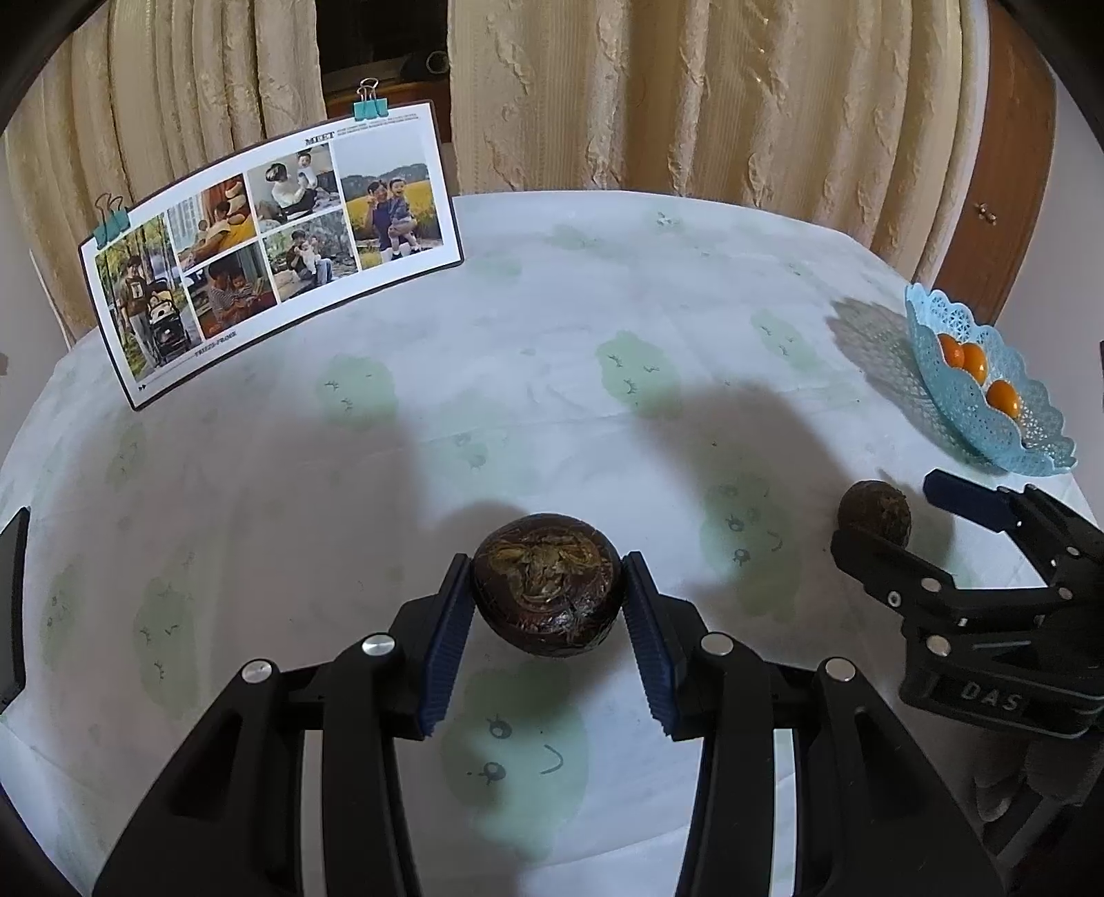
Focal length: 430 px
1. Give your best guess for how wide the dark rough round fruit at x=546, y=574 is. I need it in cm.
3.8 cm.
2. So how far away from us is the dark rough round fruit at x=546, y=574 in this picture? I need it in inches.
4.1 in.
